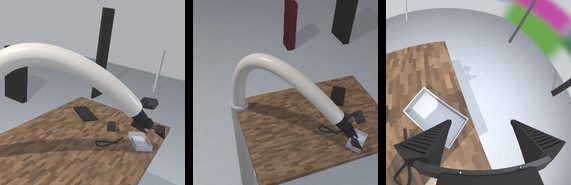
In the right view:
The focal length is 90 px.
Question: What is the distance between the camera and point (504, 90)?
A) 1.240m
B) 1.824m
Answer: A)

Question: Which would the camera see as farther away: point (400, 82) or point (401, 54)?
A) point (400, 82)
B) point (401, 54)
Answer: B)

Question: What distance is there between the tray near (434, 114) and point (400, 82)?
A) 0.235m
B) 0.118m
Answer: B)

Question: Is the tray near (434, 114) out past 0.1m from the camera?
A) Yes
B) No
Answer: A)

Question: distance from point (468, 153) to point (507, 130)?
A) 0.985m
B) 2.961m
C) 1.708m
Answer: A)

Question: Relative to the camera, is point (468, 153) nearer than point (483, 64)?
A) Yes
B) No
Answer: A)

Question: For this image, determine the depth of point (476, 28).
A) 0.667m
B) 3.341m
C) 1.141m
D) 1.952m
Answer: D)

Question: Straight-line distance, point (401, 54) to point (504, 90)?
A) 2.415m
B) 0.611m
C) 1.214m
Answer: C)

